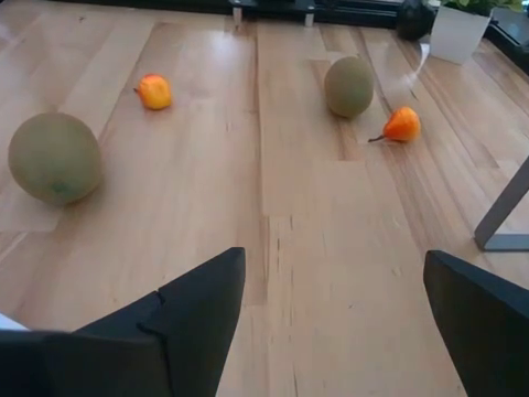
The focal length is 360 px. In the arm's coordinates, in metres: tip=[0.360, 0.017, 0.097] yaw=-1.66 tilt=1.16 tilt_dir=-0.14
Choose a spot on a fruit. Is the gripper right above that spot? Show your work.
Fruit: pixel (53, 148)
Spot straight below the gripper: (306, 391)
Error right in the image: about -0.166 m
Error up in the image: about 0.121 m
Image right, in the arm's axes = (cos(yaw), sin(yaw)) = (cos(-1.66), sin(-1.66)) = (-0.089, -0.996)
Image up, in the arm's axes = (-sin(yaw), cos(yaw)) = (0.996, -0.089)
Move = error right * image right + error up * image up = -0.166 * (-0.089, -0.996) + 0.121 * (0.996, -0.089) = (0.135, 0.155) m
Target = tip + move = (0.360, 0.017) + (0.135, 0.155) = (0.495, 0.172) m
Length of the move = sqrt(0.135^2 + 0.155^2) = 0.206 m
Lined up (within 0.02 m)? 0.206 >= 0.02, so no
